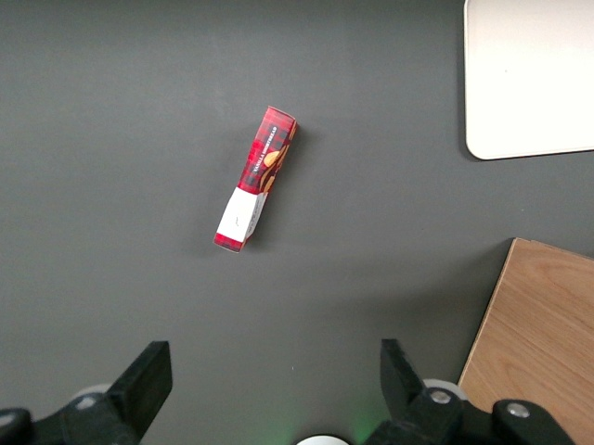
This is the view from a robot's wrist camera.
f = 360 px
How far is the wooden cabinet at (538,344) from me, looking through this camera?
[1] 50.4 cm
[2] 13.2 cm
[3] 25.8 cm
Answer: 1
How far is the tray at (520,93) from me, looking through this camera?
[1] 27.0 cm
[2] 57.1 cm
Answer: 2
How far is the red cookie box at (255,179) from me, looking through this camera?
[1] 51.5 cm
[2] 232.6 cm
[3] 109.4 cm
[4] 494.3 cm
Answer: 1
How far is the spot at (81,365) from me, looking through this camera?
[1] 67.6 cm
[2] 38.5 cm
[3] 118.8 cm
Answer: 1
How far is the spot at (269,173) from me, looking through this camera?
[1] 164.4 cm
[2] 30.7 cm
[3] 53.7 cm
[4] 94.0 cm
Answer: 3
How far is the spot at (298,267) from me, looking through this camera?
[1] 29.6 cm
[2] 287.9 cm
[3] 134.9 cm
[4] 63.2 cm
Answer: 4
